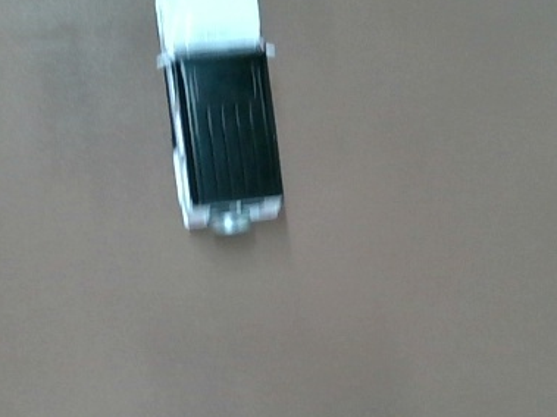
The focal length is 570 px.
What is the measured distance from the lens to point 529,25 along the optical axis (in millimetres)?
348

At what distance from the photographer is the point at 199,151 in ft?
0.901

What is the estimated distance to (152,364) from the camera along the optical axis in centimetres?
29.8

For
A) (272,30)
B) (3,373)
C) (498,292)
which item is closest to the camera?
(3,373)

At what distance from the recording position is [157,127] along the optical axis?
304 millimetres

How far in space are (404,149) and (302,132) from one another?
59mm

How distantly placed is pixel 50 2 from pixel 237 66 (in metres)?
0.108

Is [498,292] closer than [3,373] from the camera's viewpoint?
No

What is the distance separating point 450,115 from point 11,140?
24.1 centimetres

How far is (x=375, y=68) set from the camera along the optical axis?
32.9 centimetres

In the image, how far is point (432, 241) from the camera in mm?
332

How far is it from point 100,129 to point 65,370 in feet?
0.428

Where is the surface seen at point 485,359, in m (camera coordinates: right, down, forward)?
(0.118, 0.087, 0.336)

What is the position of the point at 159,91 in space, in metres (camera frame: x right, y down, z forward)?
(-0.064, -0.062, 0.305)

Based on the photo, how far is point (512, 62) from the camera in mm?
345

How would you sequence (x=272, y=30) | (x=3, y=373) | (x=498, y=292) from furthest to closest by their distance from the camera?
(x=498, y=292)
(x=272, y=30)
(x=3, y=373)

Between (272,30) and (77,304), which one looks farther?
(272,30)

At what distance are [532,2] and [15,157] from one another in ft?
0.984

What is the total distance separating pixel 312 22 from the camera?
323 millimetres

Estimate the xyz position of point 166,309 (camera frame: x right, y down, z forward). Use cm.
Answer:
(-6.1, 5.5, 30.1)

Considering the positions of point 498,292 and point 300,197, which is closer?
point 300,197

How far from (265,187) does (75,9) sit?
0.139m

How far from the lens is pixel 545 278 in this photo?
0.345m
